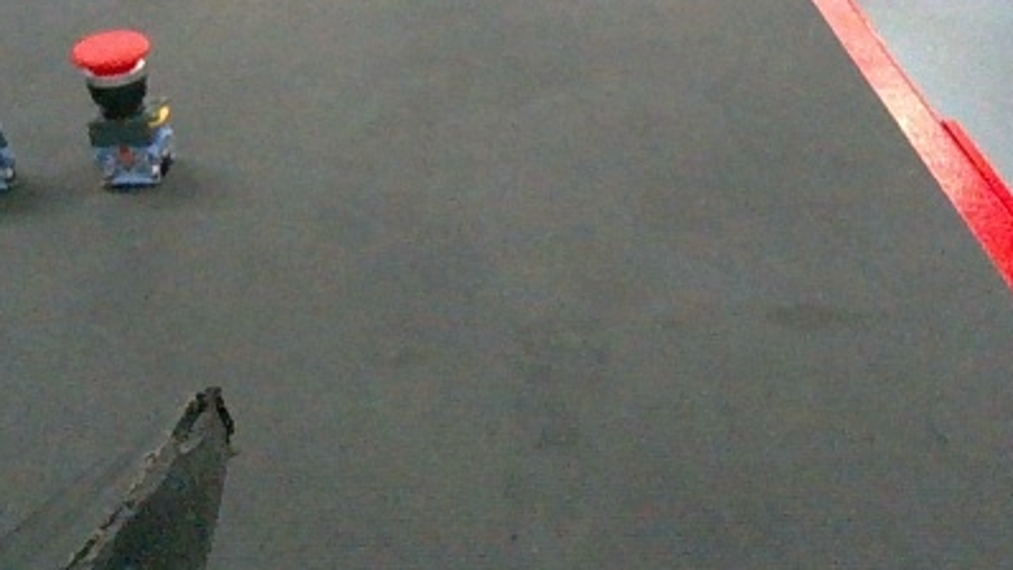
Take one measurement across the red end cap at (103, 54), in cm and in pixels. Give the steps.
Actual size ≈ 3.7 cm
Edge pixels: (72, 54), (146, 54)
Apparent size = 146 − 72 = 74 px
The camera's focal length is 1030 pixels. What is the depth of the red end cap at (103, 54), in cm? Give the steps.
Distance = focal length × actual size / apparent size = 1030 × 3.7 / 74 = 51.5 cm
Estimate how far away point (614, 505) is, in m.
0.372
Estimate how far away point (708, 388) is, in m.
0.425
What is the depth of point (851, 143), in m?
0.614
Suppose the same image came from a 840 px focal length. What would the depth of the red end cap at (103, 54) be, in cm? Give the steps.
Distance = focal length × actual size / apparent size = 840 × 3.7 / 74 = 42.0 cm
